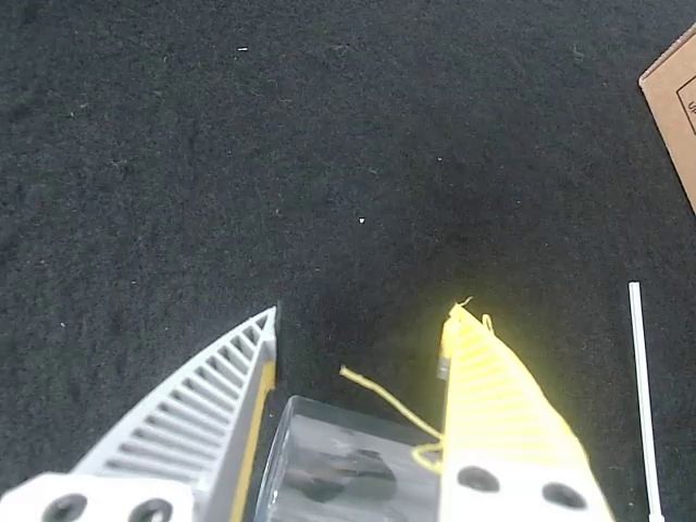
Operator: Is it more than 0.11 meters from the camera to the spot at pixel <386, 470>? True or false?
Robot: True
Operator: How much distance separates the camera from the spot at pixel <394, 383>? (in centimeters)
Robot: ~18.4 centimeters
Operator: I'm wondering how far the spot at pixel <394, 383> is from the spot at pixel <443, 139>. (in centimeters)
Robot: ~11.5 centimeters
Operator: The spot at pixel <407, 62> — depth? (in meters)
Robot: ~0.245 meters
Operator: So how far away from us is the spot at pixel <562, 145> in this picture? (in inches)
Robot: ~9.3 inches
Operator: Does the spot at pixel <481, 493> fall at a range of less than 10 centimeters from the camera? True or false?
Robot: True
